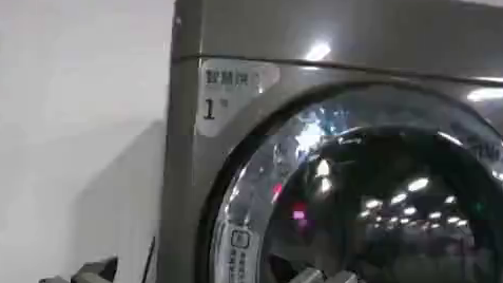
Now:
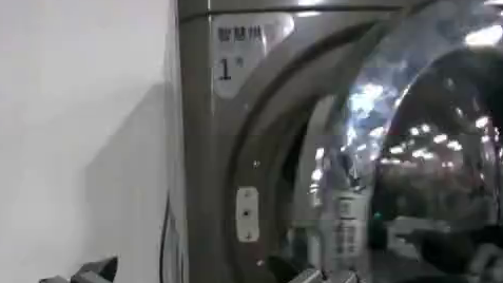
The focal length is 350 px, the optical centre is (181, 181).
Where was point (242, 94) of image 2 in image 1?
[223, 134]
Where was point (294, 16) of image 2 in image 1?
[281, 68]
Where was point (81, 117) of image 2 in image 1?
[80, 144]
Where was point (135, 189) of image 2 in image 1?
[123, 220]
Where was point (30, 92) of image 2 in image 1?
[34, 114]
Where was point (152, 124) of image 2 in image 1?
[148, 158]
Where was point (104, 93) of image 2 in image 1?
[106, 123]
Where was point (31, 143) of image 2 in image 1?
[27, 162]
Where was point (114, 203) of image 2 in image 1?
[101, 231]
